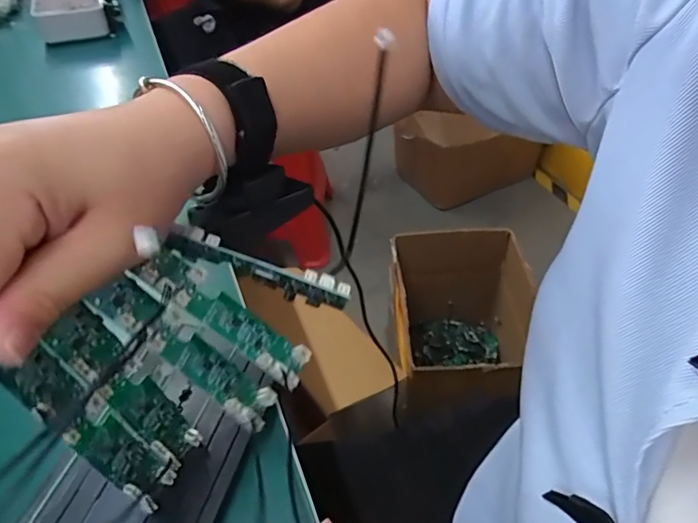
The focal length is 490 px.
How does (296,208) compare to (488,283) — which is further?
(488,283)

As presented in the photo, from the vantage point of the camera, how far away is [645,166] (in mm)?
219

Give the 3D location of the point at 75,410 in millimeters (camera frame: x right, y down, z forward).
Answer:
(-117, 64, 211)

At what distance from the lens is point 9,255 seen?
176 millimetres

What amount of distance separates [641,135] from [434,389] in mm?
607

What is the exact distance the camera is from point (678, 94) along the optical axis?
0.670 feet

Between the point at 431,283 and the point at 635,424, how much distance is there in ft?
2.887

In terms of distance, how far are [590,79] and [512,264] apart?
75.5 centimetres

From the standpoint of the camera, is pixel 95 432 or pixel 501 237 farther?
pixel 501 237

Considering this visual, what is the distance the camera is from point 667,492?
0.615 feet

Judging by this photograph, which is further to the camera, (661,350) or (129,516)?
(129,516)

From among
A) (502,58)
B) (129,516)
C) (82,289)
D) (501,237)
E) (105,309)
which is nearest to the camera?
(82,289)

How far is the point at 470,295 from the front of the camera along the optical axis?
1113 millimetres

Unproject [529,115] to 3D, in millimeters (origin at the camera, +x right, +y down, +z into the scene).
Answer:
(113, -91, 309)

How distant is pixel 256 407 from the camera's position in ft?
0.880

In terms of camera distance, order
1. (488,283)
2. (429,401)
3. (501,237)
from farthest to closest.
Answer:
(488,283)
(501,237)
(429,401)

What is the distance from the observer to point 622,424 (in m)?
0.207

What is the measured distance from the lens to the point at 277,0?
84.3cm

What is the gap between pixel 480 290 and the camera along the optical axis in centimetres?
110.6

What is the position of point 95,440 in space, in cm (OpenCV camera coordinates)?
(-11.7, 8.3, 22.8)

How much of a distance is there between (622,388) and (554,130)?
16.7 cm

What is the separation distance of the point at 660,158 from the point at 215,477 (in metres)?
0.270

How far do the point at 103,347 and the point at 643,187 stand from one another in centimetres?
25.2
